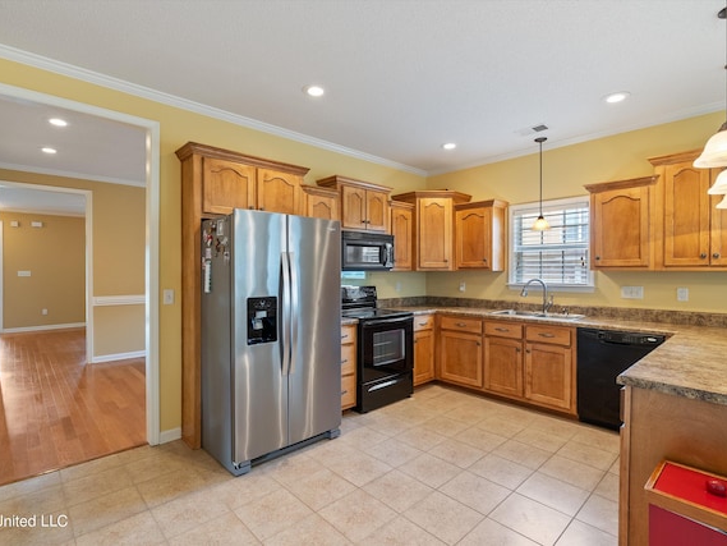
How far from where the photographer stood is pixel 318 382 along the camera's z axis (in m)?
2.98

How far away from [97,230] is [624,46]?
6.38 metres

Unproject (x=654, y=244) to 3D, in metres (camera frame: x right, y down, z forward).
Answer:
(2.45, -0.24, 3.16)

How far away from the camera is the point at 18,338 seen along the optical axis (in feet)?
24.9

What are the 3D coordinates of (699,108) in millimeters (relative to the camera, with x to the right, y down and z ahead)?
(2794, -1370, 3126)

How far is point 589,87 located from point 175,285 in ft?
11.7

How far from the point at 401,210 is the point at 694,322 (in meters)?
2.94

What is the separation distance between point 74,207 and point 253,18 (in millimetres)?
7830

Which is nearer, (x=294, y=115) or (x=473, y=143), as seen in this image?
(x=294, y=115)

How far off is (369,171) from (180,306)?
270 cm

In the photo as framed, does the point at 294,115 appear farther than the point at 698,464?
Yes

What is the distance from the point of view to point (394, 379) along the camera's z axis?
151 inches

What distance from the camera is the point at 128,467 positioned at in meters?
2.61

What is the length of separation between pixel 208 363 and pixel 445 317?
258 centimetres

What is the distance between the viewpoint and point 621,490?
1.58 m

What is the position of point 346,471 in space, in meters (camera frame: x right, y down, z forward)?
(-0.11, 1.35, 2.57)

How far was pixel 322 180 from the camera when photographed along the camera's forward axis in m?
3.99

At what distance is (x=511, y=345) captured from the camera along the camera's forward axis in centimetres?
374

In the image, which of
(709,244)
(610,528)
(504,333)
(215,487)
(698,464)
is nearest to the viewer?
(698,464)

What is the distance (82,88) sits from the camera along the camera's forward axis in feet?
8.73

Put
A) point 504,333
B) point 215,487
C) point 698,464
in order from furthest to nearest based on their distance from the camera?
point 504,333, point 215,487, point 698,464

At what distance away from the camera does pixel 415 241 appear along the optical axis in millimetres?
4557

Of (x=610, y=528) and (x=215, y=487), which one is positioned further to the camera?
(x=215, y=487)
